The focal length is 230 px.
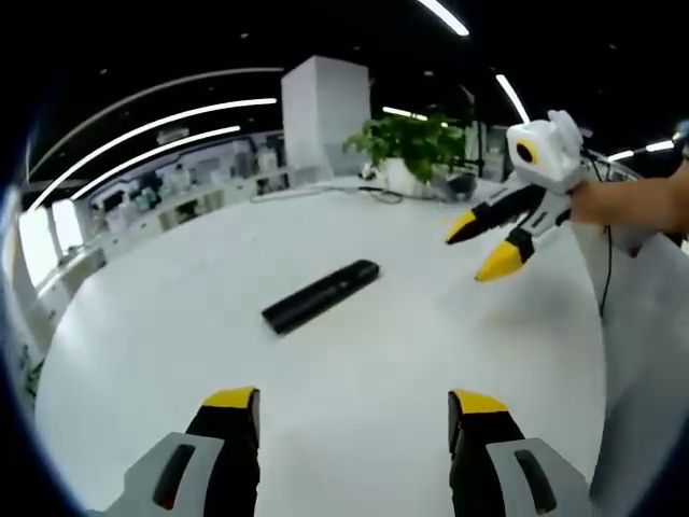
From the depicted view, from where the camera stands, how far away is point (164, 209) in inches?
66.50

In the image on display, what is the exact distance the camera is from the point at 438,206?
0.594 m

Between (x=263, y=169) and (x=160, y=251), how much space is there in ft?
9.847

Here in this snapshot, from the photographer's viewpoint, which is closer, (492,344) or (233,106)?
(492,344)

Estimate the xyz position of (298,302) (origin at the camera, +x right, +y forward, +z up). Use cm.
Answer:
(-6.0, 23.7, -2.9)

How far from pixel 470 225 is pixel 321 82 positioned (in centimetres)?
322.2

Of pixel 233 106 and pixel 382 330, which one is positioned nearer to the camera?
pixel 382 330

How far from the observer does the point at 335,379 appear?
0.547 ft

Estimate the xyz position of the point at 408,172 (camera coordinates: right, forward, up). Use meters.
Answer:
(0.167, 0.661, 0.322)

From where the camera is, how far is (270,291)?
27.8 centimetres

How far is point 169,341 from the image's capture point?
0.196 meters

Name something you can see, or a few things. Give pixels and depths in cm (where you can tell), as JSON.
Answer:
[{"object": "round white table", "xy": [151, 323]}, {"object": "cable", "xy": [377, 194]}, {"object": "potted plant", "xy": [415, 140], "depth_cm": 55.4}, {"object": "white pillar", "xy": [323, 113], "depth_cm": 245.4}, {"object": "black remote control", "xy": [321, 295], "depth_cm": 24.6}]

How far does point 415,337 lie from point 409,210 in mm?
422

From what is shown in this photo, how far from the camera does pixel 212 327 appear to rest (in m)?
0.220

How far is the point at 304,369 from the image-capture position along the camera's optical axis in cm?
17.6

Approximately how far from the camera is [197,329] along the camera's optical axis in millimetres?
218

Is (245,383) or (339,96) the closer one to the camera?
(245,383)

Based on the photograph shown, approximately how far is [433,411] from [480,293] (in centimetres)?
16.4
